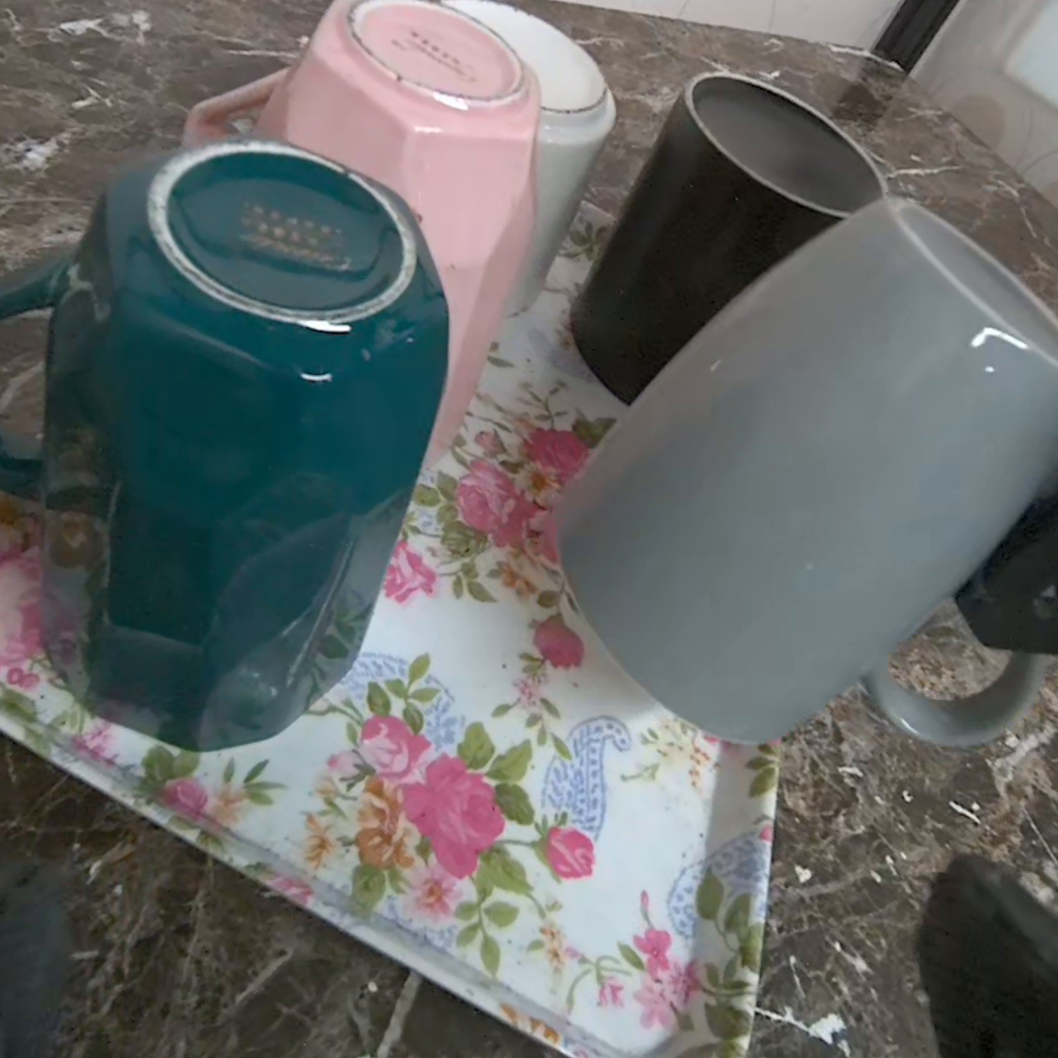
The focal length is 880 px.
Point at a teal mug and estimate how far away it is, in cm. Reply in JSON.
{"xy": [243, 305], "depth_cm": 13.9}
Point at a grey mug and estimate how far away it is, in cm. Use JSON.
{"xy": [810, 480], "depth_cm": 17.6}
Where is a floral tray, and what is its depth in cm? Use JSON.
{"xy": [488, 807], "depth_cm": 22.1}
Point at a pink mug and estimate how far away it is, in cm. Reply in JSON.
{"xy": [409, 93], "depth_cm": 20.1}
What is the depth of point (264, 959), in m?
0.188
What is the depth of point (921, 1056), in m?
0.222
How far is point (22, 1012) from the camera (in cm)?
8.7
